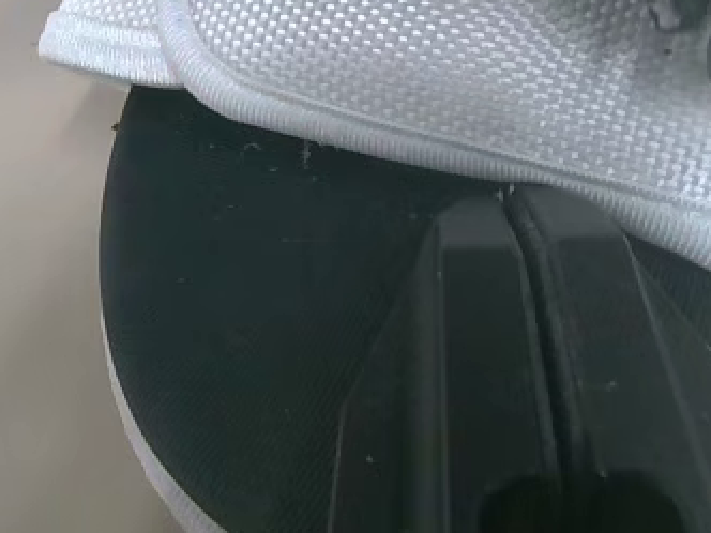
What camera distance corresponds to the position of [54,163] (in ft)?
0.449

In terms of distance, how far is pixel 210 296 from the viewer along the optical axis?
101 mm

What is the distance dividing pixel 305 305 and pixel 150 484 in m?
0.027

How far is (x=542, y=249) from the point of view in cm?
7.3

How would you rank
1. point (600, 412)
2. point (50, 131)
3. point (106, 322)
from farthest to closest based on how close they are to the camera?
point (50, 131) > point (106, 322) > point (600, 412)

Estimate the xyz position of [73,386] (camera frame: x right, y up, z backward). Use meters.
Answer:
(-0.036, -0.015, -0.115)

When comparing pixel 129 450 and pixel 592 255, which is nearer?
pixel 592 255

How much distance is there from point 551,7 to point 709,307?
3.8 centimetres

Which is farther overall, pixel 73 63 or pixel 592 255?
pixel 73 63

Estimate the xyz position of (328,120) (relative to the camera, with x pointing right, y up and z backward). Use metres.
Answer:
(-0.003, 0.016, -0.091)

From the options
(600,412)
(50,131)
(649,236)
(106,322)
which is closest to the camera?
(600,412)

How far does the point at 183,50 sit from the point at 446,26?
0.107 feet

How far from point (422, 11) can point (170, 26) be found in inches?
1.28

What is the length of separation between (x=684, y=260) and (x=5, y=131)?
0.112m

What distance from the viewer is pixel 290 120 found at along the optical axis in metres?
0.094

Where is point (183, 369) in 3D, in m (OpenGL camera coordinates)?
(-0.019, -0.011, -0.099)

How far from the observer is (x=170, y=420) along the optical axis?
3.87 inches

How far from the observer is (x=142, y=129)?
13.2 centimetres

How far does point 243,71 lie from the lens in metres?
0.095

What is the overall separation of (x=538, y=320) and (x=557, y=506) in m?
0.014

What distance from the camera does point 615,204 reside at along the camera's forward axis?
0.259 ft

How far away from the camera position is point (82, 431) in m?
0.111

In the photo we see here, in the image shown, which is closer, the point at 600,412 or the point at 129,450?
the point at 600,412
